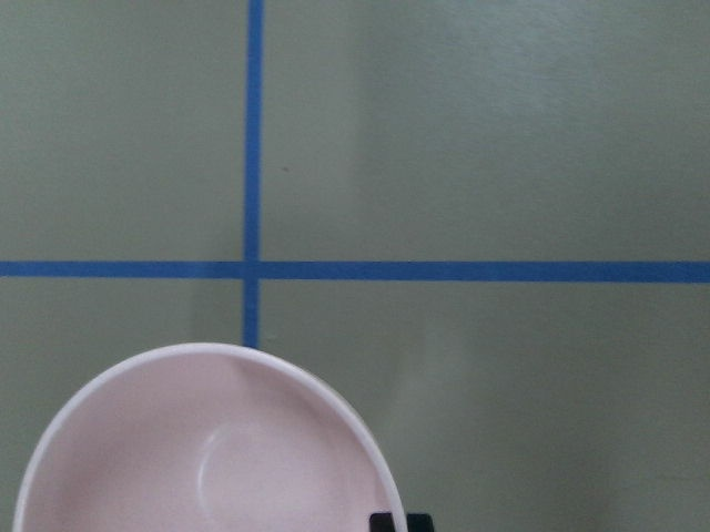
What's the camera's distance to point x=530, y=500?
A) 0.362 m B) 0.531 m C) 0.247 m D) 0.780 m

C) 0.247 m

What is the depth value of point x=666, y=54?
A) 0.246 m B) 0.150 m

A) 0.246 m

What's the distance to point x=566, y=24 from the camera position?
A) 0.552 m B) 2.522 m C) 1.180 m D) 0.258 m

D) 0.258 m

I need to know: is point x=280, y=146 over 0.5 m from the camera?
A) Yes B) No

B) No

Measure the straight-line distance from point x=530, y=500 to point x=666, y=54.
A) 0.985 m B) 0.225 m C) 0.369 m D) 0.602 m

B) 0.225 m

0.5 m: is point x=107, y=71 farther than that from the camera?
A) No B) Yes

A) No

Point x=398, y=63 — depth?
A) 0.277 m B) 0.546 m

A) 0.277 m

